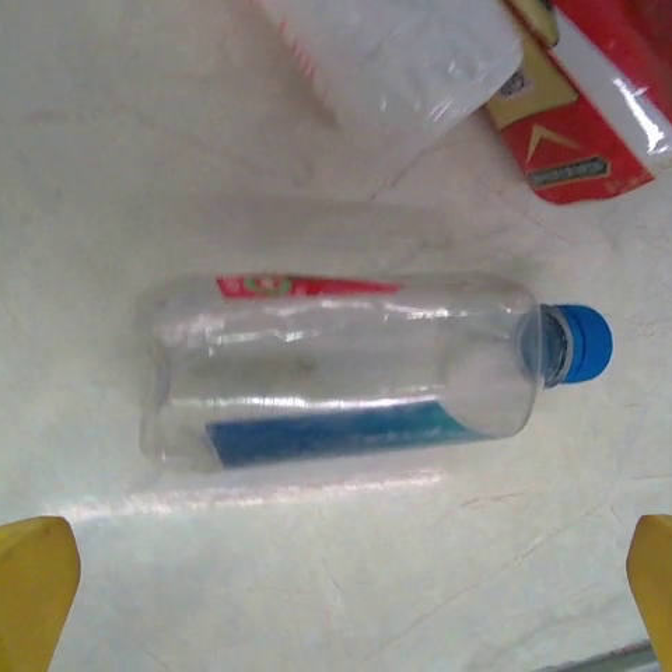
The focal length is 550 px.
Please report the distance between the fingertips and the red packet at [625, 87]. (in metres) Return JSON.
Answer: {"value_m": 0.151}
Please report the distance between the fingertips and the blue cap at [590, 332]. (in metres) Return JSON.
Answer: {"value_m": 0.139}
